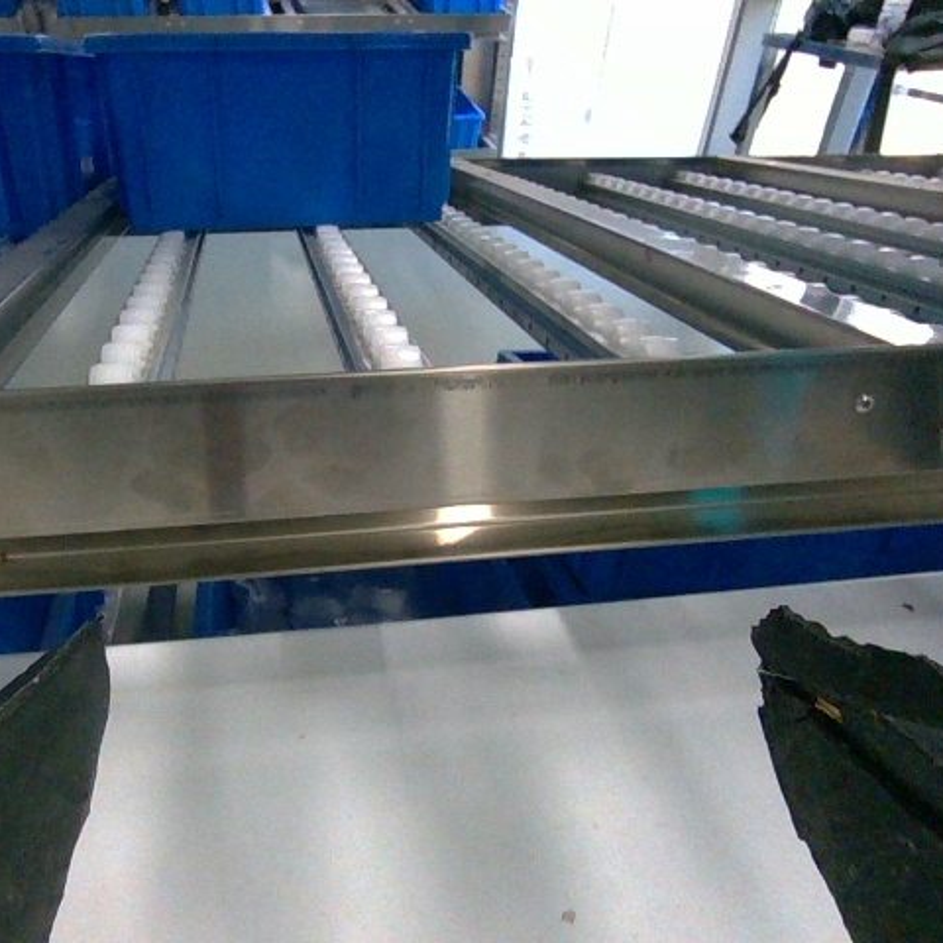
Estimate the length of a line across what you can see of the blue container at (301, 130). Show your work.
Real size: about 31.3 cm
Endpoints: (114, 133), (446, 128)
Size in pixels = sqrt((446 - 114)^2 + (133 - 128)^2) = 332 px
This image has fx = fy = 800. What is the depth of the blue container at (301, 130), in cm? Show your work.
Distance = focal length * real size / size in pixels = 800 * 31.3 / 332 = 75.4 cm
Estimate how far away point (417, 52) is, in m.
0.73
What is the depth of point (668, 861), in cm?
34.6
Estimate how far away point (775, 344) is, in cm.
46.6
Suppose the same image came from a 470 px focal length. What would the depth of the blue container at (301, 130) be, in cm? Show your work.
Distance = focal length * real size / size in pixels = 470 * 31.3 / 332 = 44.3 cm
